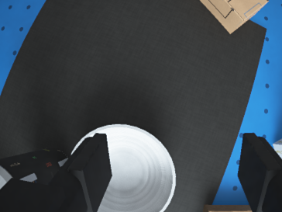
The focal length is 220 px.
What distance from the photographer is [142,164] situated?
26.0 cm

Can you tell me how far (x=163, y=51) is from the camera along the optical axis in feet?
0.90

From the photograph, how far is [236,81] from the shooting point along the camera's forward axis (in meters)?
0.27

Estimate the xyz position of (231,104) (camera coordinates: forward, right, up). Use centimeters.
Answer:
(27.0, 11.6, 0.1)

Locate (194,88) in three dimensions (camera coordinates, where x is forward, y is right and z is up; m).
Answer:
(0.272, 0.067, 0.021)

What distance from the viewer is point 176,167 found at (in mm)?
264

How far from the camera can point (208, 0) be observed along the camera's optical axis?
264 millimetres

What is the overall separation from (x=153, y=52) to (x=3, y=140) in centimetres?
23.6

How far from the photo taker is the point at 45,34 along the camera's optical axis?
0.28 meters

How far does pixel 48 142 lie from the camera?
26.6 centimetres

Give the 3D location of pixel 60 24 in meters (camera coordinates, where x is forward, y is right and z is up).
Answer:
(0.279, -0.112, 0.109)

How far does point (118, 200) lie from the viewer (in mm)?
253

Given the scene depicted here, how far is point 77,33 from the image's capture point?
0.28 m
